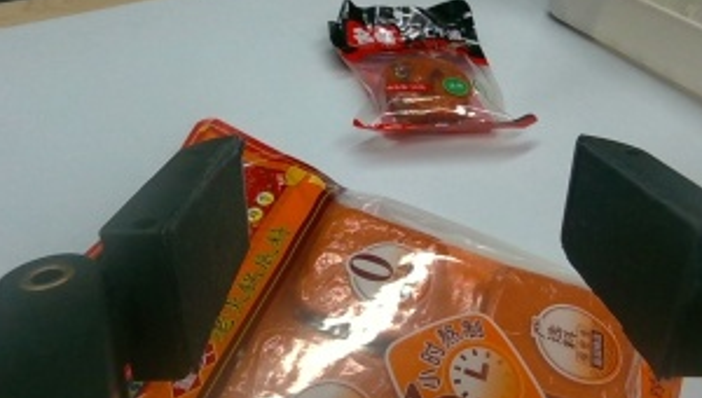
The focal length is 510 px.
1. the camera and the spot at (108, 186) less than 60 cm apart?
yep
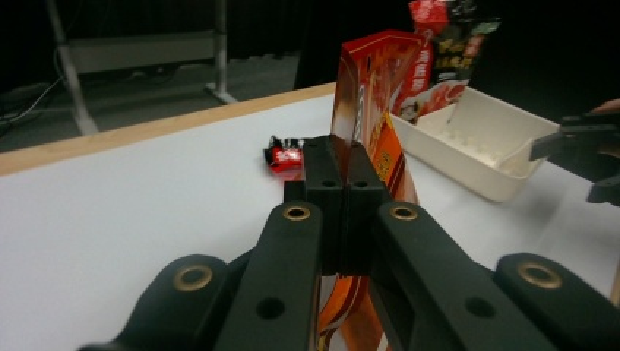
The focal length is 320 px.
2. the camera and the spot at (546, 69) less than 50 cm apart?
nope
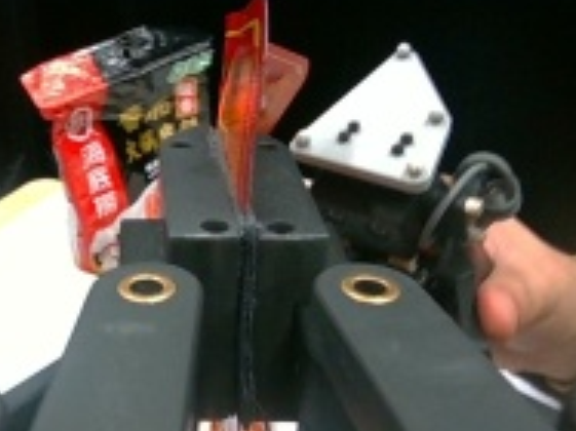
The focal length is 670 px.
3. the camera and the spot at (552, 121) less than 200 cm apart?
yep
